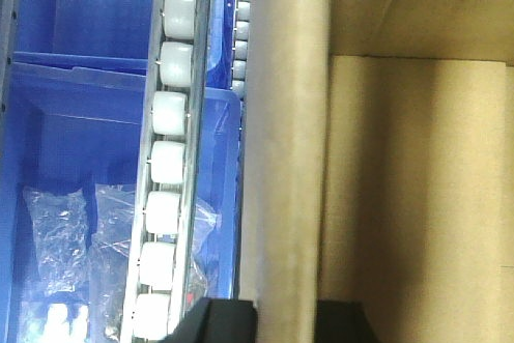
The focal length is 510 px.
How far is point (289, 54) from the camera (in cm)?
8.7
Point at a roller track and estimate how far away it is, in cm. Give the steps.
Position in the image: (162, 207)
Edge pixels: (138, 183), (195, 189)
Size in the image = √((195 - 138)² + (189 - 183)²) = 57 px
Actual size ≈ 4.3 cm
Depth = focal length × actual size / size in the image = 510 × 4.3 / 57 = 38.5 cm
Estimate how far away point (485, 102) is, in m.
0.323
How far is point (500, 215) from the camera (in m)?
0.319
